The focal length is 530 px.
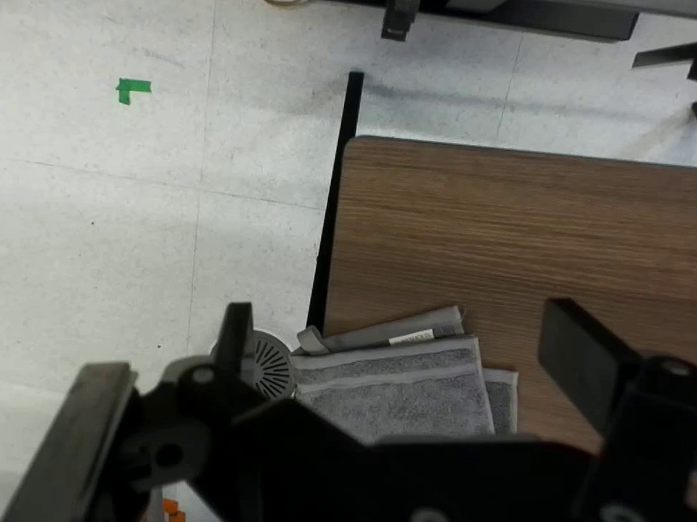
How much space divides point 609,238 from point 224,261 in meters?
0.959

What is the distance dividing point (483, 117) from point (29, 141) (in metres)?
1.031

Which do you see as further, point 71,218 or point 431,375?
point 71,218

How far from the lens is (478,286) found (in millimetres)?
484

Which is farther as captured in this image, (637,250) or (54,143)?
(54,143)

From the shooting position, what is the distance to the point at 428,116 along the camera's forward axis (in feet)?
3.780

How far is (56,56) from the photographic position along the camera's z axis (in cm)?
114.2

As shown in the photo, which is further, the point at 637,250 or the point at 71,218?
the point at 71,218

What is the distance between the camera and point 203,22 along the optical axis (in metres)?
1.110

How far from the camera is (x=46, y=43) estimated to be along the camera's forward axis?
1.135 m

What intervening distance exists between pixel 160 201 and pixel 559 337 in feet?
3.940

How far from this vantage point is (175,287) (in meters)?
1.302

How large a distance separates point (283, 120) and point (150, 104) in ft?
0.992

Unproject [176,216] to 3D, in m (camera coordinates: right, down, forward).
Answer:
(-0.412, -0.106, 1.244)

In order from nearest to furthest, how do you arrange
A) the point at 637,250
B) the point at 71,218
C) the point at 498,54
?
1. the point at 637,250
2. the point at 498,54
3. the point at 71,218

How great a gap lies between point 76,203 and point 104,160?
13.3 cm

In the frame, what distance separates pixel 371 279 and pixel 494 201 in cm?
12.6

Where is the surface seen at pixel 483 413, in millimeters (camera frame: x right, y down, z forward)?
(120, 137, 486)

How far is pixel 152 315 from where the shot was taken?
132.9 centimetres

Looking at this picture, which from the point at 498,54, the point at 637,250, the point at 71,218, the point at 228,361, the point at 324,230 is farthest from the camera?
the point at 71,218

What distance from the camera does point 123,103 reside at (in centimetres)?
116.7

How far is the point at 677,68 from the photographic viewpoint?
3.613 feet

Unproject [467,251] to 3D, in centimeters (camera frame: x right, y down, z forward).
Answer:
(10.4, -0.9, 47.8)
